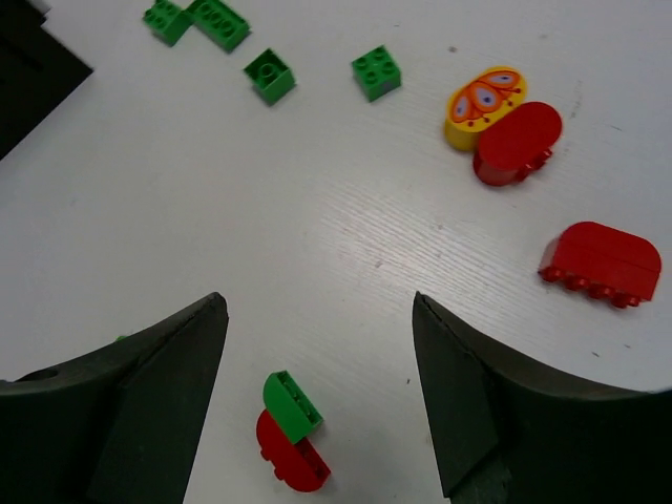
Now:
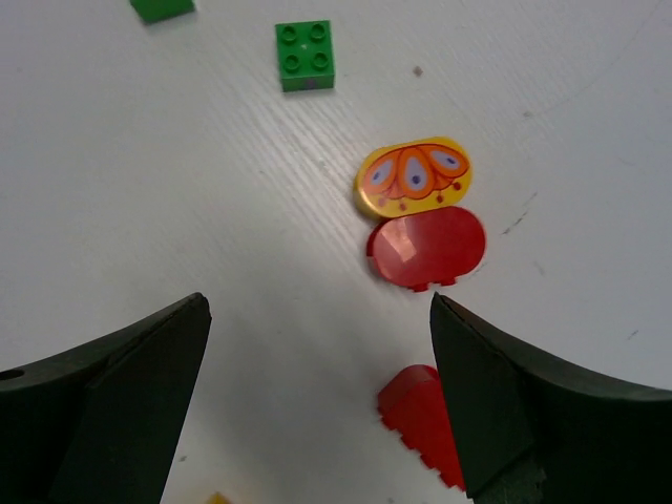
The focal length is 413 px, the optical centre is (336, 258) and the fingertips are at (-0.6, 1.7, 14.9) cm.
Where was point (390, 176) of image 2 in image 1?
[468, 106]
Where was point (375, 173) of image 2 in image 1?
[457, 109]
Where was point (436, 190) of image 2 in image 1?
[504, 99]
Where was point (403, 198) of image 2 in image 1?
[485, 114]
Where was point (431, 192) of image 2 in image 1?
[501, 102]
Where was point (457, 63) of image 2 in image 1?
[476, 32]
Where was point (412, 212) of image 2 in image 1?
[495, 120]
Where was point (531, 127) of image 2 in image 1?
[551, 42]
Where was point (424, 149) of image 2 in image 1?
[483, 79]
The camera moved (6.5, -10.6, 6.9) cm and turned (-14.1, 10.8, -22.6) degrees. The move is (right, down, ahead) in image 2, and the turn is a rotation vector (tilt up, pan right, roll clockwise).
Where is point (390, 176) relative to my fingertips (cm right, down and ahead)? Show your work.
Same point in image 1: (468, 106)
Lens distortion: small
With the camera's turn undone = (468, 106) rotated by (14.1, -10.8, 22.6) degrees = (468, 46)
Shift in y = 46 - 176 = -130 px
Pixels from centre = 46 - 258 = -212 px
Depth = (focal length * move down - pixels from centre * move ahead) / shift = (413 * (-10.6) - (-212) * 6.9) / (-130) = (-4377.8 - (-1462.8)) / (-130) = -2915 / (-130) = 22.4 cm
Right of the camera = (x - centre x) * depth / focal length = (390 - 336) * 22.4 / 413 = 2.9 cm
Down from the camera = (y - centre y) * depth / focal length = (176 - 258) * 22.4 / 413 = -4.4 cm
From the fingertips = (right, down, depth) - fingertips = (2.9, -4.4, 22.4) - (-0.6, 1.7, 14.9) = (3.5, -6.1, 7.5) cm
Would the fingertips close on that exact spot? no
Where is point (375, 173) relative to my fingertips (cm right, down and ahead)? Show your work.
Same point in image 1: (457, 109)
Lens distortion: small
With the camera's turn undone = (457, 109) rotated by (14.1, -10.8, 22.6) degrees = (457, 44)
Shift in y = 44 - 173 = -129 px
Pixels from centre = 44 - 258 = -214 px
Depth = (focal length * move down - pixels from centre * move ahead) / shift = (413 * (-10.6) - (-214) * 6.9) / (-129) = (-4377.8 - (-1476.6)) / (-129) = -2901.2 / (-129) = 22.5 cm
Right of the camera = (x - centre x) * depth / focal length = (375 - 336) * 22.5 / 413 = 2.1 cm
Down from the camera = (y - centre y) * depth / focal length = (173 - 258) * 22.5 / 413 = -4.6 cm
From the fingertips = (right, down, depth) - fingertips = (2.1, -4.6, 22.5) - (-0.6, 1.7, 14.9) = (2.7, -6.3, 7.6) cm
Would the fingertips close on that exact spot? no
